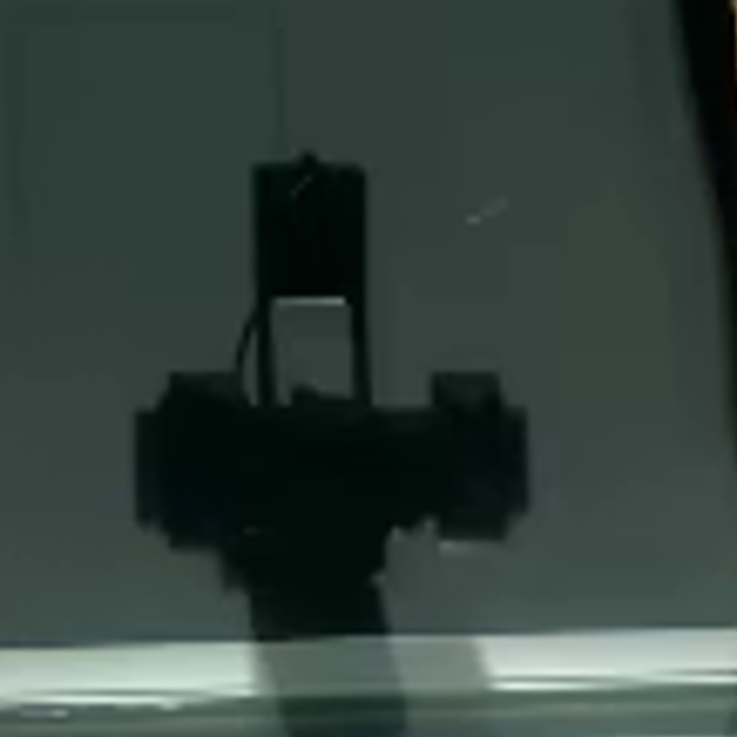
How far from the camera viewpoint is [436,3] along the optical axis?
354 mm

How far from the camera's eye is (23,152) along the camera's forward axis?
0.352 m

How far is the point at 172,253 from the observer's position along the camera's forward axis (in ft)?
1.156

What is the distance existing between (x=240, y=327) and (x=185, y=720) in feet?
0.284

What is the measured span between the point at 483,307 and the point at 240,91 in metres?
0.069

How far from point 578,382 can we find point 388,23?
0.087 meters

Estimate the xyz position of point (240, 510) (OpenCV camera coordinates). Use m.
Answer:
(-0.028, 0.031, 0.352)

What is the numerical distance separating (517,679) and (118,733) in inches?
3.49

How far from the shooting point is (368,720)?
353 millimetres

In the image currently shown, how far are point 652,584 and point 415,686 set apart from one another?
0.189 ft

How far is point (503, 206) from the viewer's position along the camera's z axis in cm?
35.9

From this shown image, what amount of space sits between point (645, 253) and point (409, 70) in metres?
0.065

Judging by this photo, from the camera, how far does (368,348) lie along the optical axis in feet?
1.159

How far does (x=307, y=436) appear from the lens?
35.2 cm

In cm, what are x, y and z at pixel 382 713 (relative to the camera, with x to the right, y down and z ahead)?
(0.3, 7.6, 35.4)

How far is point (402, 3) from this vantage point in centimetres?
35.3

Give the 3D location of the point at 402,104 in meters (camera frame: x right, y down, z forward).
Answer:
(0.007, -0.056, 0.357)

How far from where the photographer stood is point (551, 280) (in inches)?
14.16
